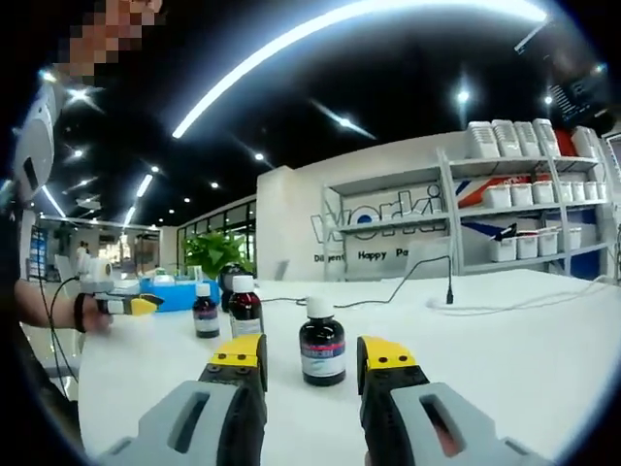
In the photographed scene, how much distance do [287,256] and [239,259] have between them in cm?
241.6

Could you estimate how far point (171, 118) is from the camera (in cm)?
194.0

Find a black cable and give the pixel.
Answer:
(449, 297)

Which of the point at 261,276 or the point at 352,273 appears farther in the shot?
the point at 261,276

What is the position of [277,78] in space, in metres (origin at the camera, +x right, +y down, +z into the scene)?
(-0.464, -1.789, 1.730)

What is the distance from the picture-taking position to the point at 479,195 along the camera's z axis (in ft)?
6.250

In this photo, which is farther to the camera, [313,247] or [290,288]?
[313,247]

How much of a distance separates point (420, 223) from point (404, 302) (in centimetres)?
210.5

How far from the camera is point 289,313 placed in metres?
0.511

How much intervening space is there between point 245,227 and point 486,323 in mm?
4900

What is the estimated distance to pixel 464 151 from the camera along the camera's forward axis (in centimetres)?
208.7

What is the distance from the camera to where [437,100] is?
1.819 m

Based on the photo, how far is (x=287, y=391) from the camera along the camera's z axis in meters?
0.167

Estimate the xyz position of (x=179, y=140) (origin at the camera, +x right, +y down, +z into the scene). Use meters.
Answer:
(-2.231, -1.594, 2.466)

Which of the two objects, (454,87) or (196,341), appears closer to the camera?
(196,341)

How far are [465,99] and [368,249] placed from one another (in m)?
2.481

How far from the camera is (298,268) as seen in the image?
10.980ft

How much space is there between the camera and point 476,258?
184.2 centimetres
